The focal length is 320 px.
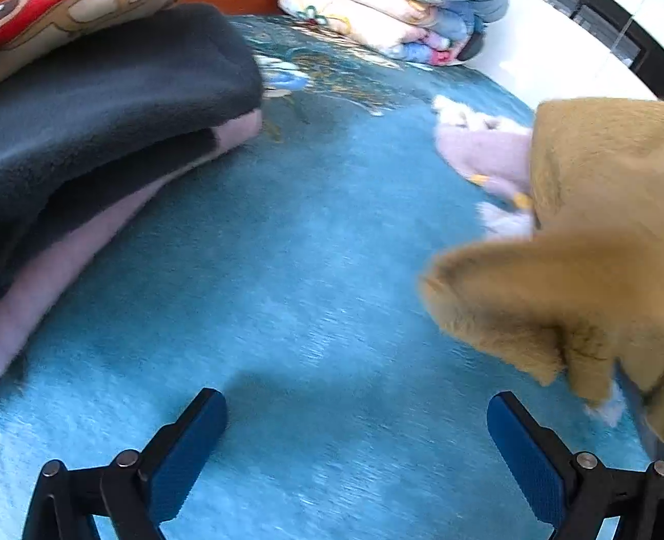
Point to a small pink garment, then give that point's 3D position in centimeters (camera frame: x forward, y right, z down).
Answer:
(482, 159), at (27.0, 14.4, -11.1)

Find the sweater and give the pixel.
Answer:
(620,266)

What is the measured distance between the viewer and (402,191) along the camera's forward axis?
240mm

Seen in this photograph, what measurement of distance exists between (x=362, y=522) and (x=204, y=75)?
21.3 cm

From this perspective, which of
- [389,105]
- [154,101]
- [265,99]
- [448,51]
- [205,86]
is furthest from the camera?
[448,51]

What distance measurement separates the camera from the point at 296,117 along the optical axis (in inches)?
10.83

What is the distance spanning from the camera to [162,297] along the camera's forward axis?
0.135 metres

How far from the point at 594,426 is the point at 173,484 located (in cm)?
26.0

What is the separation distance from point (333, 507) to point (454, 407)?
8.0 centimetres

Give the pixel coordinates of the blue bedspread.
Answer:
[297, 256]

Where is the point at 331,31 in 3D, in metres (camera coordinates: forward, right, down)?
(0.610, -0.013, -0.586)

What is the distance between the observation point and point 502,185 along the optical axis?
0.850 ft

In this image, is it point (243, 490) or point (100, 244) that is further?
point (100, 244)

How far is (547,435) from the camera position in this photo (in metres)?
0.066

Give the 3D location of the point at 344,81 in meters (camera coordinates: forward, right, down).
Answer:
(0.380, 0.012, -0.261)

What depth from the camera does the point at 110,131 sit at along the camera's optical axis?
3.50 inches

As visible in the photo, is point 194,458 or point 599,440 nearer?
point 194,458

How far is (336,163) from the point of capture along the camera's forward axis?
0.239 metres

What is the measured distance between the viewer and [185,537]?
0.077 m

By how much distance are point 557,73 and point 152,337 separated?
167.7 cm
